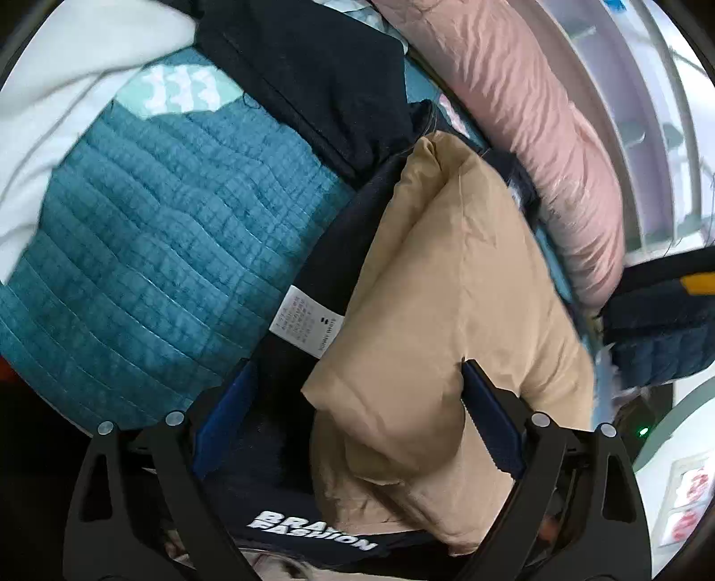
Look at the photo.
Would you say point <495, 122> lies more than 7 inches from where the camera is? Yes.
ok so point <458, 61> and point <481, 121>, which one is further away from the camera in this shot Point <481, 121>, it's more distant.
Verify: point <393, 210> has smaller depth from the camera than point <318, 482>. No.
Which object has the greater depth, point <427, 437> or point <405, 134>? I'd go with point <405, 134>.
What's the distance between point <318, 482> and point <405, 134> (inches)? Straight line: 10.4 inches.
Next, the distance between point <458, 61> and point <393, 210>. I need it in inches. That's roughly 15.0 inches.
